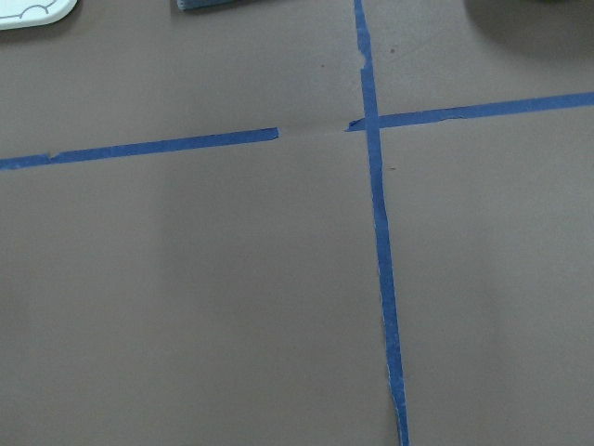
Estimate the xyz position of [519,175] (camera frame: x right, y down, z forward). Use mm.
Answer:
(157, -33, 306)

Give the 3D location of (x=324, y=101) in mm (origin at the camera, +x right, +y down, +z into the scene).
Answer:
(20, -93, 334)

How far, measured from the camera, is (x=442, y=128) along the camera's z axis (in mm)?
319

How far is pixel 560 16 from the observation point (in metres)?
0.323

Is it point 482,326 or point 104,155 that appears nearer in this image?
point 482,326

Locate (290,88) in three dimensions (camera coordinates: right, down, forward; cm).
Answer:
(-0.6, -10.5, 34.0)

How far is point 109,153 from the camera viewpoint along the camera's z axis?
350 millimetres

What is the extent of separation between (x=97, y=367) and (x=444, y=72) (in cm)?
34.2

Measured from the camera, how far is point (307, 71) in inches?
13.41

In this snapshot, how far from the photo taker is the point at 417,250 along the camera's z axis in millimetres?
305

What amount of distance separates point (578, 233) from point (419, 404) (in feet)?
0.522

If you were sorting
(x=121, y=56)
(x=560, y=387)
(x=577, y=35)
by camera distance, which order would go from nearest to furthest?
(x=560, y=387) < (x=577, y=35) < (x=121, y=56)

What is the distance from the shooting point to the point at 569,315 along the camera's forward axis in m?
0.285

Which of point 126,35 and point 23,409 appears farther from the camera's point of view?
point 126,35

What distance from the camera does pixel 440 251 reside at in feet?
0.995

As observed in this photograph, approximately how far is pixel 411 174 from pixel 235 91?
15.4 centimetres

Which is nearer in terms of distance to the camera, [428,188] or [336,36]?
[428,188]

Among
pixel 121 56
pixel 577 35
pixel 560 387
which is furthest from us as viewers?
pixel 121 56

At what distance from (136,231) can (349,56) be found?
0.710 ft

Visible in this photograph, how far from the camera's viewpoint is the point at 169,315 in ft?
1.050

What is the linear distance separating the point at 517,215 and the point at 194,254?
0.774ft

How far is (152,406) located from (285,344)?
0.106 m

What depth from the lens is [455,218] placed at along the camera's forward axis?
1.004 ft
